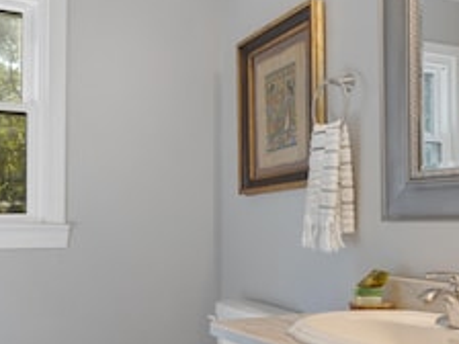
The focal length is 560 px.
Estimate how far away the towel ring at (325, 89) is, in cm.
182.8
